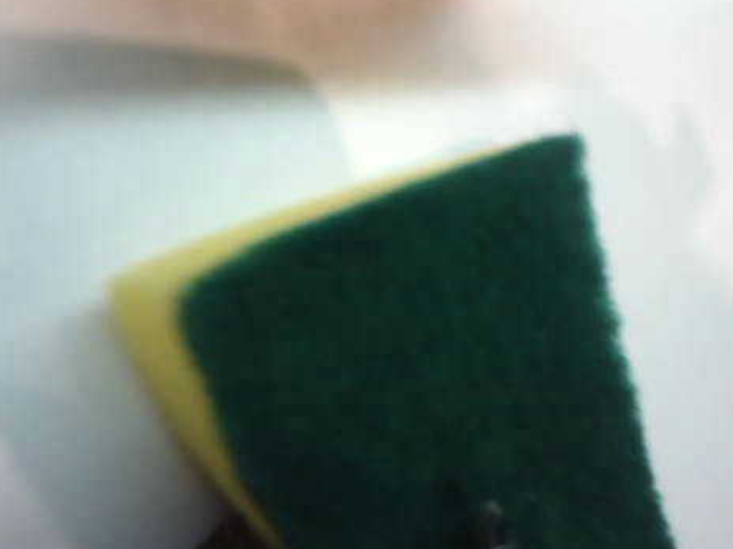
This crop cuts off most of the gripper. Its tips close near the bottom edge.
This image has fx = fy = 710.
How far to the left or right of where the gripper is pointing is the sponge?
3 mm to the right.
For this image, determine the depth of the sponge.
About 107 mm.
